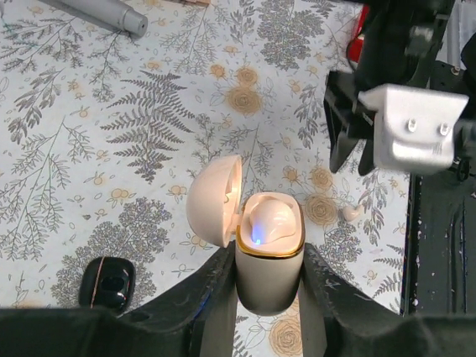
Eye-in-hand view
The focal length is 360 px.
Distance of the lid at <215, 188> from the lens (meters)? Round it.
0.11 meters
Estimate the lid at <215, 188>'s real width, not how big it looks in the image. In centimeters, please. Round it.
2 centimeters
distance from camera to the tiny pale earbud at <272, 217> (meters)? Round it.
0.11 meters
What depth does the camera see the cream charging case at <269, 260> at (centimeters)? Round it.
11 centimeters
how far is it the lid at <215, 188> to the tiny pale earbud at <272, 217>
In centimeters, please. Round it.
2 centimeters
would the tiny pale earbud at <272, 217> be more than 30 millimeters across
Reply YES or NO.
NO
